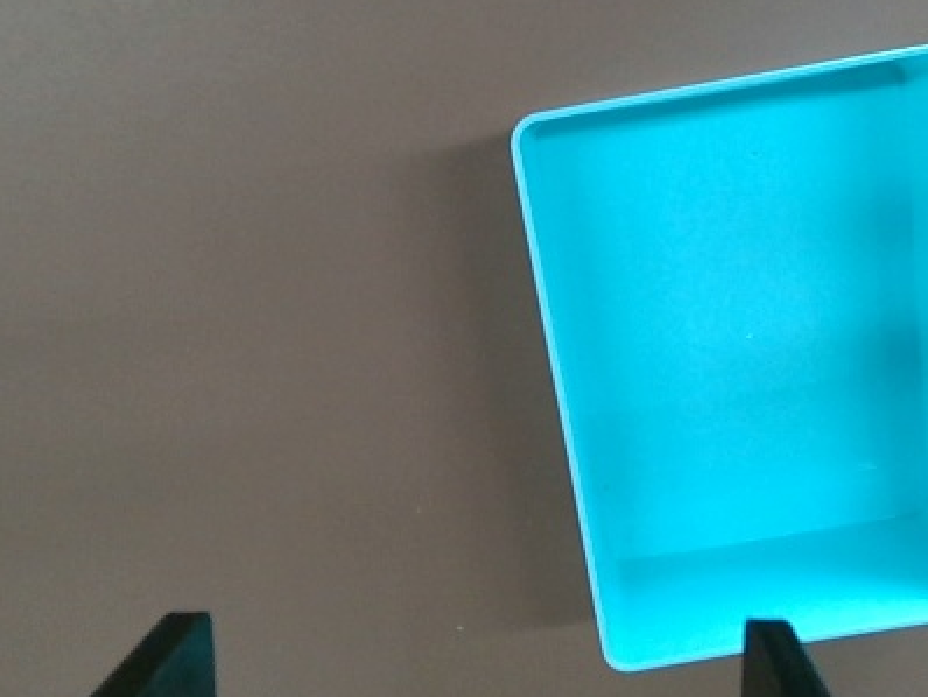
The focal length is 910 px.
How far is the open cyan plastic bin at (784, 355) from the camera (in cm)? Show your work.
True span ≈ 32.4 cm
Edges: (753, 76), (846, 635)
Apparent span = √((846 − 753)² + (635 − 76)²) = 567 px
Distance from the camera = focal length × true span ÷ apparent span = 910 × 32.4 ÷ 567 = 52.0 cm
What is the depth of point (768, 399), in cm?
57.9
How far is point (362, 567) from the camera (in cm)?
61.0
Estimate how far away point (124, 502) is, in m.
0.595
